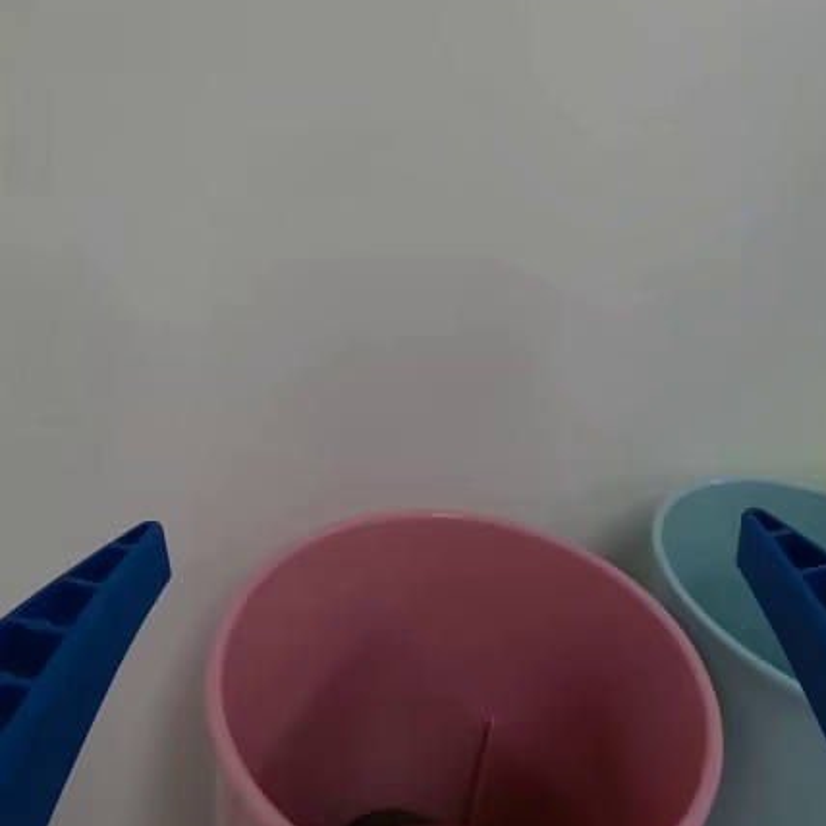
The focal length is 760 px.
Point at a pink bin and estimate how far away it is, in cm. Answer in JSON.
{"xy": [464, 707], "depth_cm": 33.9}
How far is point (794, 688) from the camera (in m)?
0.263
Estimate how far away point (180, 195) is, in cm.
25.5
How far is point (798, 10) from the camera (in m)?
0.313
